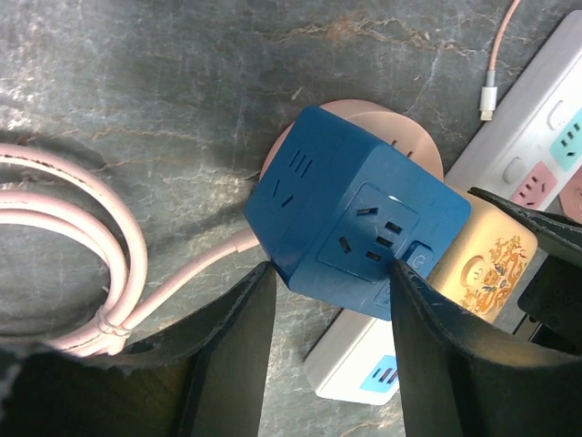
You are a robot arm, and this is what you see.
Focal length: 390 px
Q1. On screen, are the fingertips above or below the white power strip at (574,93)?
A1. Below

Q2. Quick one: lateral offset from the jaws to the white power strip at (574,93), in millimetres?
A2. Right 148 mm

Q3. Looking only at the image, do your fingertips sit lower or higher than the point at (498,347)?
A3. Higher

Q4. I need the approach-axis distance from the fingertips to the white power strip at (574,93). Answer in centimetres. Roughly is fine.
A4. Roughly 13 cm

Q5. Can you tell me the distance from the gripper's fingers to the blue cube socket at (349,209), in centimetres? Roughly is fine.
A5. Roughly 3 cm

